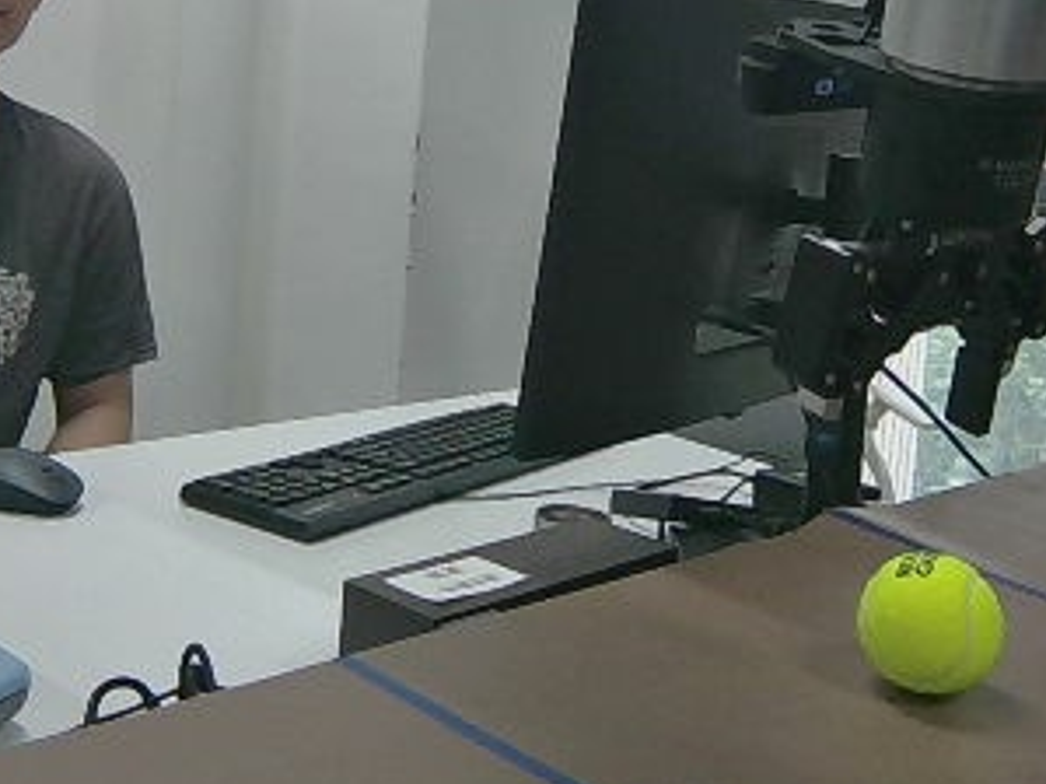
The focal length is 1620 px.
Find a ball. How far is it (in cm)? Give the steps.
Pixel: (928, 617)
Edge pixels: (858, 623), (1005, 623)
Apparent size = 1005 - 858 = 147 px
Physical size ≈ 7.0 cm
Depth = focal length × physical size / apparent size = 1620 × 7.0 / 147 = 77.1 cm
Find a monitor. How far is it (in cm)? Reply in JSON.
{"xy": [669, 232], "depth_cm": 109.2}
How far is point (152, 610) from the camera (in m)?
1.061
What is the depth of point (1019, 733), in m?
0.751
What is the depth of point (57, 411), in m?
1.720
